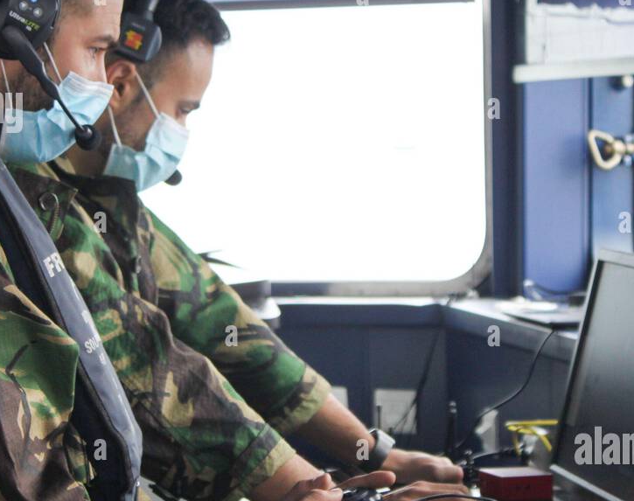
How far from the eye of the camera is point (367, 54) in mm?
3693

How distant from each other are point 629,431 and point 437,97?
1682mm

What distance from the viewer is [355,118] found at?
389 centimetres

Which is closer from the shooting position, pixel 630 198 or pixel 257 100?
pixel 630 198

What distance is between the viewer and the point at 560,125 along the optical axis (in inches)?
127

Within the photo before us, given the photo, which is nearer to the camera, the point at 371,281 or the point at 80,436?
the point at 80,436

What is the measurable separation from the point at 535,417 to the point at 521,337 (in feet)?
0.61

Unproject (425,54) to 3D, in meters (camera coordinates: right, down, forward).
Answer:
(0.30, -0.53, 3.43)

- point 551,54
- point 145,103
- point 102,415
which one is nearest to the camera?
point 102,415

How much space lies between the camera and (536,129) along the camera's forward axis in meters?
3.23

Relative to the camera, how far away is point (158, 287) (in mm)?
2391

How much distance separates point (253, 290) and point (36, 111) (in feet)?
4.17

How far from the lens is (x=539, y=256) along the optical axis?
3.26 meters

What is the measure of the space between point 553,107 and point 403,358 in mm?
761

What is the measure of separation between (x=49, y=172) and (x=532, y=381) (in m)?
1.24

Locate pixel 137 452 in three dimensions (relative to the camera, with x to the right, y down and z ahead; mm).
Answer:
(-227, 256, 1599)

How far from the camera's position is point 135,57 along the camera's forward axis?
7.38ft

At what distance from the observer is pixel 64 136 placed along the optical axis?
194 centimetres

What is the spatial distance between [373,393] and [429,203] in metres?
0.57

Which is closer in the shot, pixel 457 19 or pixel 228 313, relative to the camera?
pixel 228 313

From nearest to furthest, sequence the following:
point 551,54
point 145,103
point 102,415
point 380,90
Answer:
point 102,415 < point 145,103 < point 551,54 < point 380,90

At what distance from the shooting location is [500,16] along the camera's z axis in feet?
10.8

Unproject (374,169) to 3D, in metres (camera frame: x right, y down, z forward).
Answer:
(0.18, -0.25, 3.83)
